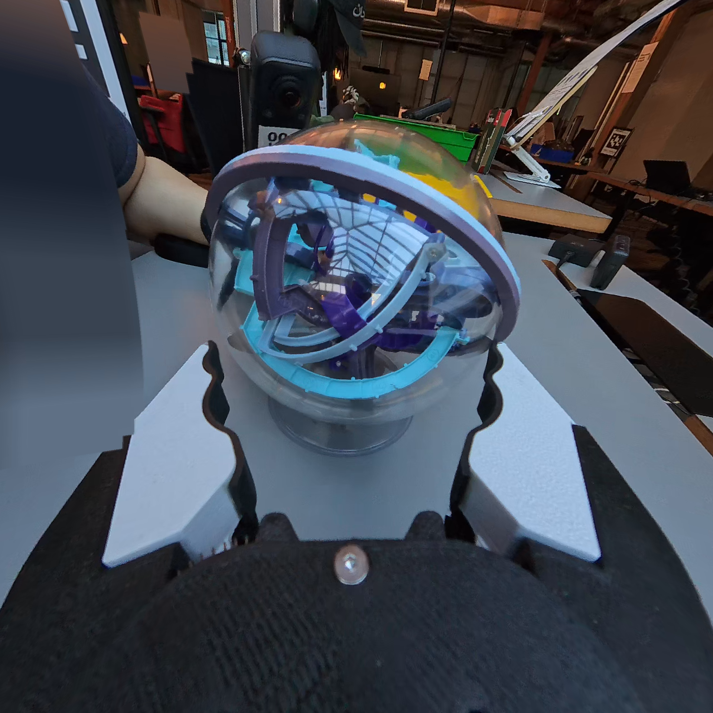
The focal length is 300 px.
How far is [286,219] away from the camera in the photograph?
0.110 meters

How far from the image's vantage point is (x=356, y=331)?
11.4cm

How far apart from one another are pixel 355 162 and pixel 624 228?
3912mm

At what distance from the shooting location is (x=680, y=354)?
1.130 ft

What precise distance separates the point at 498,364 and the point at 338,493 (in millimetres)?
119

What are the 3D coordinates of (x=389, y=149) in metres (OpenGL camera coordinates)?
(0.013, 0.083, -0.120)

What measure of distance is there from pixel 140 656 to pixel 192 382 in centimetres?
7.1

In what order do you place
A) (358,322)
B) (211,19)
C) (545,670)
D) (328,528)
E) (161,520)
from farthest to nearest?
(211,19), (328,528), (358,322), (161,520), (545,670)

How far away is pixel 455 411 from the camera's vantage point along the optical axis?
9.26 inches

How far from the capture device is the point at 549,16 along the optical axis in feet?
16.320

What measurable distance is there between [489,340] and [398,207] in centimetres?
6.8

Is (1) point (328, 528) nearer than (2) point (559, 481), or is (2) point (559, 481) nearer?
(2) point (559, 481)

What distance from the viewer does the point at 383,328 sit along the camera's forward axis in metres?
0.114

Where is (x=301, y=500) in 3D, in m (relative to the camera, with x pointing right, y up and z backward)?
(-0.031, -0.081, -0.169)

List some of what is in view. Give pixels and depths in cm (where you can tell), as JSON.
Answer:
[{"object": "dark mat", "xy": [655, 347], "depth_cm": 35.1}, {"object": "clear round stand", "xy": [339, 432]}, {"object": "maze ball", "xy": [355, 270], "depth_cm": 11.4}]

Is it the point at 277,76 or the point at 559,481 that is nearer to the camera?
the point at 559,481

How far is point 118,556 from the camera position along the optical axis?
5.5 cm

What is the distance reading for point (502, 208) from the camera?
26.09 inches
